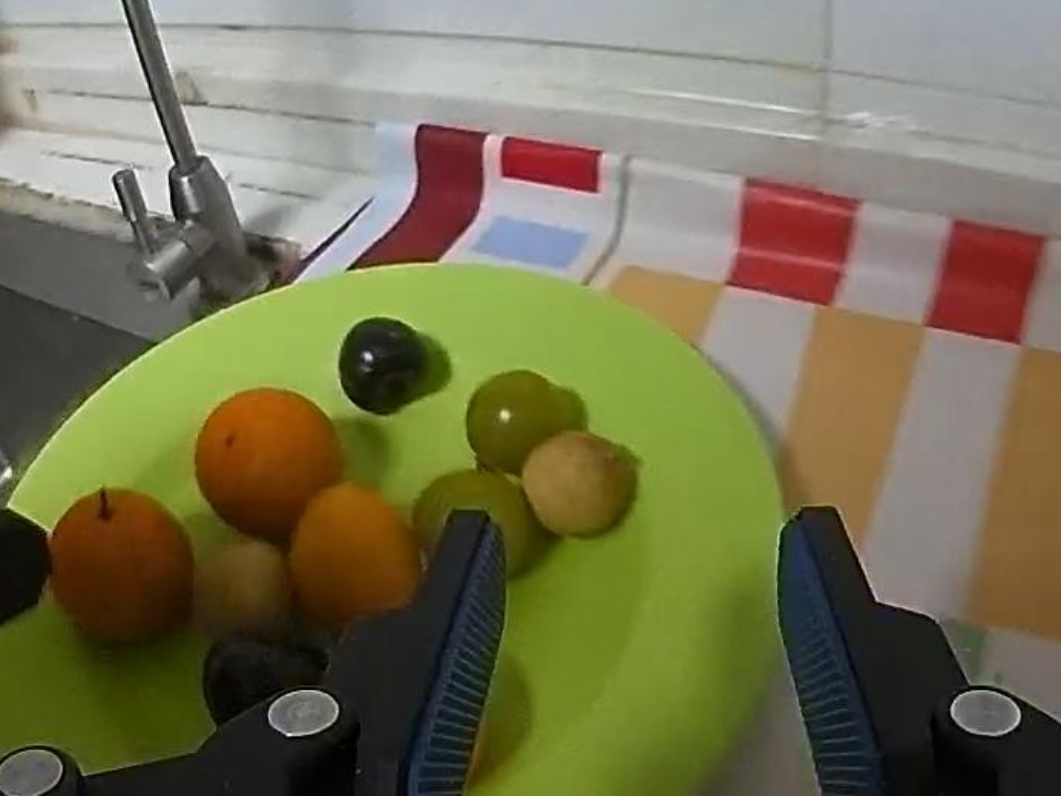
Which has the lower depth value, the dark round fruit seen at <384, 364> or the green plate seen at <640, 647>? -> green plate
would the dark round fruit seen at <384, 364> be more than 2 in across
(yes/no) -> no
